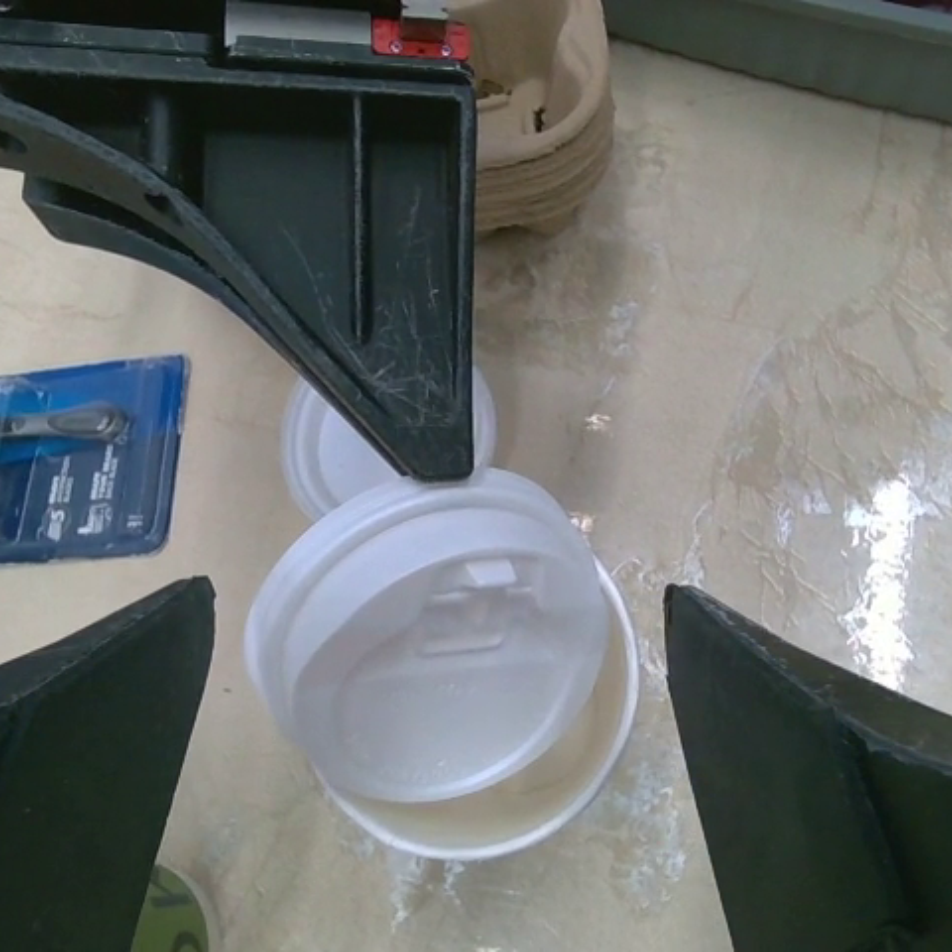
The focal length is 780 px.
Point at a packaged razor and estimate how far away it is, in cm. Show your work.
Location: (32, 467)
Opposite edges: (2, 378), (15, 560)
Span in pixels = sqrt((15 - 2)^2 + (560 - 378)^2) = 182 px
Physical span: about 8.9 cm
Distance = focal length * physical span / span in pixels = 780 * 8.9 / 182 = 38.1 cm
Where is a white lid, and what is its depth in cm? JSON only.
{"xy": [332, 465], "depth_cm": 33.4}
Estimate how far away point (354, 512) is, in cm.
16.0
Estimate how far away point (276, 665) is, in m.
0.161
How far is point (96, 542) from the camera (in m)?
0.355
